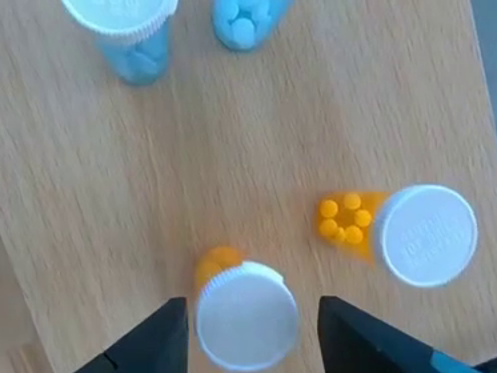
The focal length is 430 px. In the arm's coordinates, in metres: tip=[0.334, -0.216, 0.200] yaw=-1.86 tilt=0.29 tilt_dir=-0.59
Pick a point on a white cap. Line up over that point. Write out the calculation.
White cap: at (247, 317)
Going straight down, the gripper lands at: (261, 312)
Error right in the picture ≈ -0.004 m
Error up in the picture ≈ -0.001 m
Picture right, in the arm's axes = (cos(yaw), sin(yaw)) = (cos(-1.86), sin(-1.86)) = (-0.285, -0.958)
Picture up, in the arm's axes = (-sin(yaw), cos(yaw)) = (0.958, -0.285)
Move = error right · picture right + error up · picture up = -0.004 · (-0.285, -0.958) + (-0.001) · (0.958, -0.285) = (0.000, 0.004) m
New position = tip + move = (0.334, -0.216) + (0.000, 0.004) = (0.334, -0.212) m
Length of the move = √(0.000² + 0.004²) = 0.004 m
Lined up to begin with (within 0.02 m)? 0.004 < 0.02, so yes
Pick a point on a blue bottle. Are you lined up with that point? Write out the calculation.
Blue bottle: at (247, 19)
Going straight down, the gripper lands at: (261, 312)
Error right in the picture ≈ 0.003 m
Error up in the picture ≈ 0.089 m
Picture right, in the arm's axes = (cos(yaw), sin(yaw)) = (cos(-1.86), sin(-1.86)) = (-0.285, -0.958)
Picture up, in the arm's axes = (-sin(yaw), cos(yaw)) = (0.958, -0.285)
Move = error right · picture right + error up · picture up = 0.003 · (-0.285, -0.958) + 0.089 · (0.958, -0.285) = (0.084, -0.028) m
New position = tip + move = (0.334, -0.216) + (0.084, -0.028) = (0.418, -0.244) m
Length of the move = √(0.084² + (-0.028)²) = 0.089 m
Lined up (within 0.02 m)? 0.089 ≥ 0.02, so no
